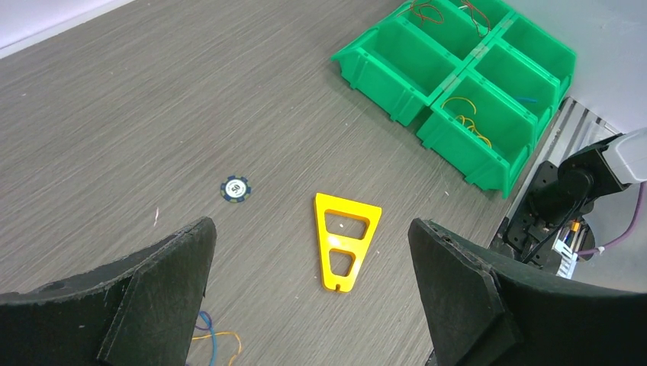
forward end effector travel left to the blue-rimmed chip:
8.0 in
